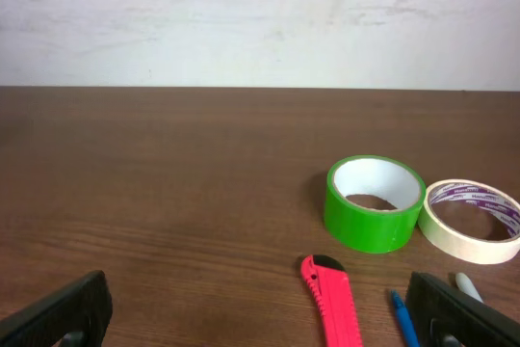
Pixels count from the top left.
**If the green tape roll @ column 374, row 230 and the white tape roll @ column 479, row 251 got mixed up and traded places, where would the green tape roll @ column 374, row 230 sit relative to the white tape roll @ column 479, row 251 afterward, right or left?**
Right

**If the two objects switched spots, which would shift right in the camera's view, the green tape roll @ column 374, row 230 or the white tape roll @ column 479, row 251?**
The green tape roll

